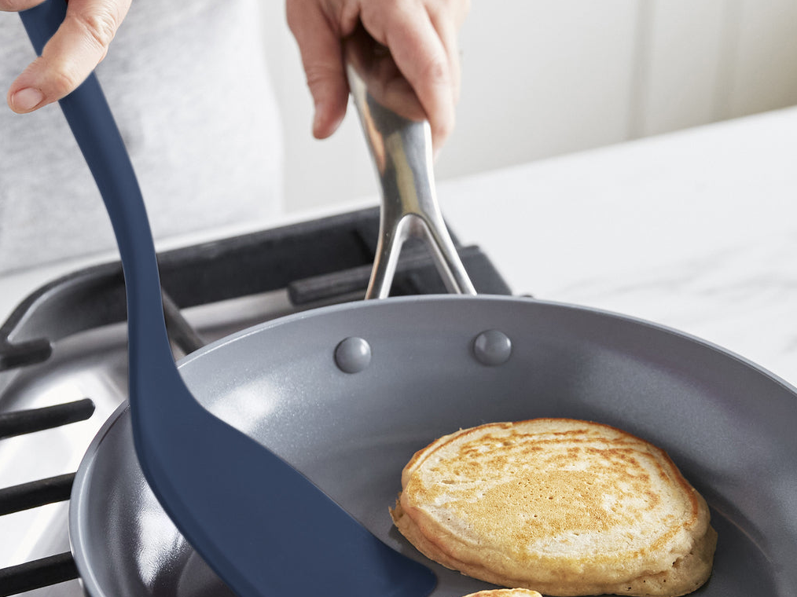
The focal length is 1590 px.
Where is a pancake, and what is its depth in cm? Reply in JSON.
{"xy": [558, 509], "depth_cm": 53.0}
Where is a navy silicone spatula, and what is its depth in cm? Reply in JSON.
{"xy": [213, 453], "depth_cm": 51.6}
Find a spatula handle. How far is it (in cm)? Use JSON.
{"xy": [103, 170], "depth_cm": 52.0}
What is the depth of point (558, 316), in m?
0.59
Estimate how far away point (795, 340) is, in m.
0.70
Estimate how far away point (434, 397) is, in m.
0.61
